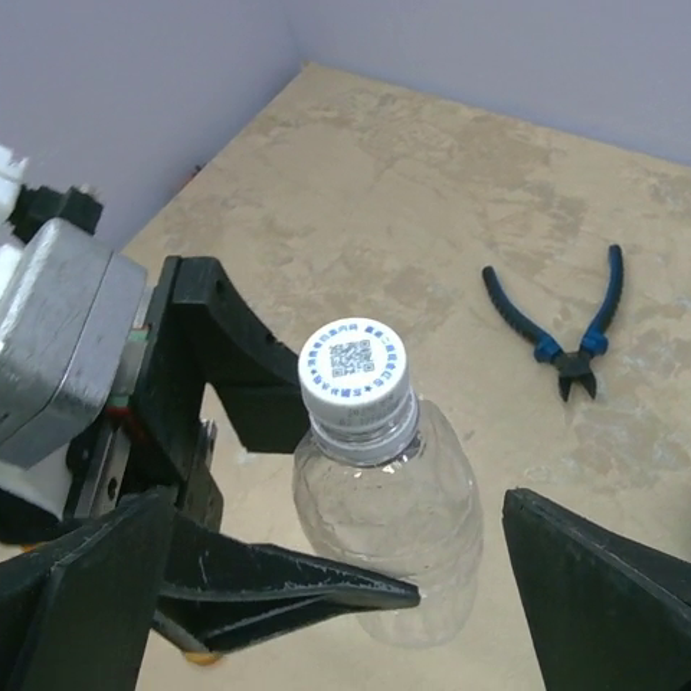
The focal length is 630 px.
### need to line the fingers up with the pliers near (570, 363), which way, left or right? Use a full sentence.
To center on the pliers near (570, 363), the arm must translate right.

### Still short of the white cap near (354, 377) after the jaws advance 0.01 meters straight ahead?
Yes.

### How far does the TCP still need to travel forward to reach the level of the pliers near (570, 363)? Use a full sentence.
The forward distance from the fingertips along the approach axis to the pliers near (570, 363) is 0.271 meters.

